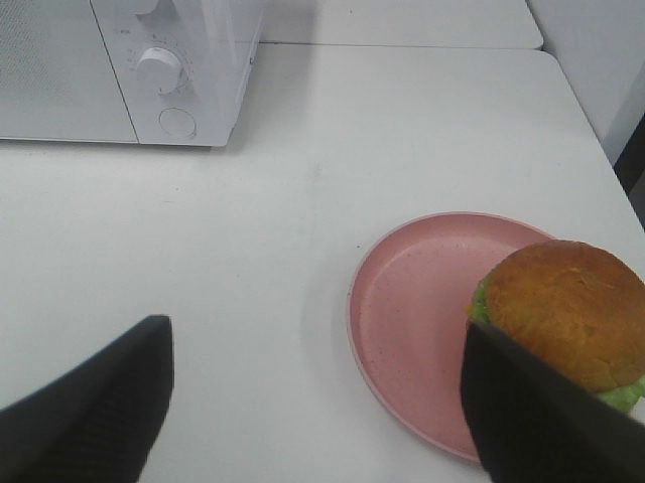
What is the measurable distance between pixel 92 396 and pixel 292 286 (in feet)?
1.110

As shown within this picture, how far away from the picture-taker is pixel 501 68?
644 mm

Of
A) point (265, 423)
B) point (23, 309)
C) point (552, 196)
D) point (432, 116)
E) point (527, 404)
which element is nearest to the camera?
point (527, 404)

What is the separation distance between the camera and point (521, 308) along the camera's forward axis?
0.979 feet

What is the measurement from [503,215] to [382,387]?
21.1cm

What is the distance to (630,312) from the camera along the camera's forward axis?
0.279 meters

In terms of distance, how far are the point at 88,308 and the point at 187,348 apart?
92 millimetres

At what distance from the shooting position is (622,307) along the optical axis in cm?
28.0

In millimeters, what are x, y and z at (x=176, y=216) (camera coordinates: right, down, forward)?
(-135, -6, 469)

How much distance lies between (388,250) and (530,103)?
0.297 metres

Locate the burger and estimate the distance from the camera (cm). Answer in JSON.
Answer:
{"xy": [569, 303], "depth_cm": 28.5}

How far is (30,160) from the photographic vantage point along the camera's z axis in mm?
522

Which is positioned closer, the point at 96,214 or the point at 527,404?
the point at 527,404

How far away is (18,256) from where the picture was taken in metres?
0.443

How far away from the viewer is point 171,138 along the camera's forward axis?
509mm

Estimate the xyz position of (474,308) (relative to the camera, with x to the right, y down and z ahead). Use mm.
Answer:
(102, 58, 341)

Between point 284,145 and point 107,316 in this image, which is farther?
point 284,145

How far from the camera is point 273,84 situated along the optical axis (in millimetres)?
619

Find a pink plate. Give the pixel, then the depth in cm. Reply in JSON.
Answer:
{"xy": [412, 293], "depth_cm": 41.3}
